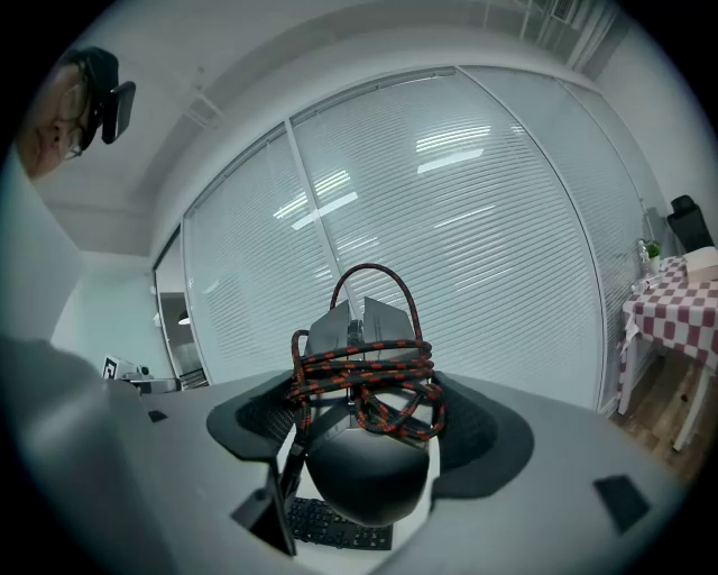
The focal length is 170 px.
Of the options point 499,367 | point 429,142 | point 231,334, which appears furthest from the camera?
point 231,334

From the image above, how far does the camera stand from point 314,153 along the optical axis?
74.2 cm

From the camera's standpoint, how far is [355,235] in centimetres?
67.6

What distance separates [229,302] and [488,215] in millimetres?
1343

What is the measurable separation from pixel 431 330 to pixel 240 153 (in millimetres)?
1538

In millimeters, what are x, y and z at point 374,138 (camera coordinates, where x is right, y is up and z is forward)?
(66, 735, 678)

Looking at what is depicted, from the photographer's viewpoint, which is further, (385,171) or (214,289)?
(214,289)

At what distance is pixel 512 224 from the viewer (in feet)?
1.75

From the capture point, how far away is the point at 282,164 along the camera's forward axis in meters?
0.78

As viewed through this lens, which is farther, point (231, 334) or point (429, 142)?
point (231, 334)

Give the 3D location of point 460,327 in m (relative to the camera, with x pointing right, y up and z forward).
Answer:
(0.375, -0.151, 0.574)

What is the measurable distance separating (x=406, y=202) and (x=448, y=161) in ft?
0.97

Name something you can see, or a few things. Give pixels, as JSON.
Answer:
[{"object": "red-and-black braided cable", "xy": [365, 377]}, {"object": "keyboard", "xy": [336, 526]}, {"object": "dark mouse", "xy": [367, 471]}]

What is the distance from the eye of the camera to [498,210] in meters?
0.55

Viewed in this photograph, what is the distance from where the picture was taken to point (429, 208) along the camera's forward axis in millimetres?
617

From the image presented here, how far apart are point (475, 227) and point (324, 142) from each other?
2.817 ft

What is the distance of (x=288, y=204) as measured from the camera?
751 millimetres

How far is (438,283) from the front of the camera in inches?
23.67
